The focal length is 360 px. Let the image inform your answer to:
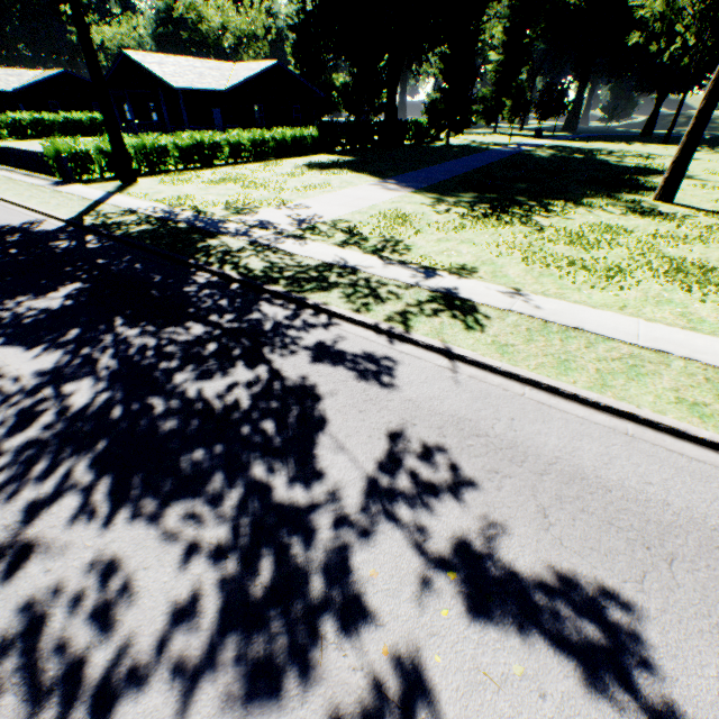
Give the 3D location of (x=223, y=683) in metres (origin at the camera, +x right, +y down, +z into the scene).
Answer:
(-1.01, 2.39, 2.65)

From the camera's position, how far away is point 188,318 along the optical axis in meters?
7.17

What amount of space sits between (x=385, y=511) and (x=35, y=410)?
497cm

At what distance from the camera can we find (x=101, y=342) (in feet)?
21.0

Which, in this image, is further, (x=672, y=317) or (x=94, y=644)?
(x=672, y=317)

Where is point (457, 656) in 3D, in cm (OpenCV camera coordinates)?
(77, 231, 280)

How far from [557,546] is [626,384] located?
3206mm

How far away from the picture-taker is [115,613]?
3.00 meters

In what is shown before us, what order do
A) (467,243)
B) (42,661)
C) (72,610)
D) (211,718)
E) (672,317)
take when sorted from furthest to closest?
(467,243)
(672,317)
(72,610)
(42,661)
(211,718)

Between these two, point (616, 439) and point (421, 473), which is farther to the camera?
point (616, 439)

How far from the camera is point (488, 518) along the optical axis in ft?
12.3

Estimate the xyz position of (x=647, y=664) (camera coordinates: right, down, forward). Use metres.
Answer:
(2.22, 2.35, 2.78)

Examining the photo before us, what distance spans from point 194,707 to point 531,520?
328cm

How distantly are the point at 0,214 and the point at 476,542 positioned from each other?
1930cm

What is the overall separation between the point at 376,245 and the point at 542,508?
900 centimetres

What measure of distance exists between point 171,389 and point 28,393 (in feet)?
6.63

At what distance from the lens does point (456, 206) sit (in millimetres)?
15758

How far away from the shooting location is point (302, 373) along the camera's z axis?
5.75 m

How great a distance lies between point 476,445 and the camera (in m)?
4.57

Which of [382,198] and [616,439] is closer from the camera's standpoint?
[616,439]

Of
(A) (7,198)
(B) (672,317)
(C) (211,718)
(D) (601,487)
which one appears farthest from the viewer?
(A) (7,198)

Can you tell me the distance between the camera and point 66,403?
5082 millimetres

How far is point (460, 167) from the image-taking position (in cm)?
2588
